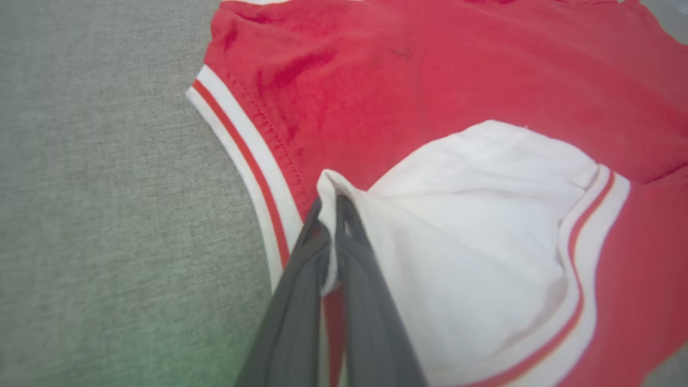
Prompt: Estimate the camera's range to pixel <505, 268>. Use millimeters.
Response: Pixel <505, 268> sits about 105 mm away.

Prompt: How far into the scene is pixel <416, 224>, counting from the camera? Use millimeters.
Response: It's roughly 106 mm from the lens.

Prompt: what is distance of the striped collar seen at <242, 150> to the camera
Use millimeters.
Response: Roughly 109 mm from the viewpoint.

Prompt: Estimate depth: pixel <219, 276>. Use millimeters.
Response: Maybe 90 mm.

Prompt: Which one is more distant from the lens: pixel <530, 322> or pixel <595, 66>?
Response: It would be pixel <595, 66>.

Prompt: camera to pixel <402, 59> distance pls
Use millimeters.
Response: Looks like 146 mm.

Prompt: Work out how far pixel <488, 204> is from the camera's viewpoint. Use millimeters.
Response: About 115 mm from the camera.

Prompt: Measure pixel <402, 59> to the striped collar seen at <242, 150>, straight line. Use millimeters.
Response: They're about 101 mm apart.

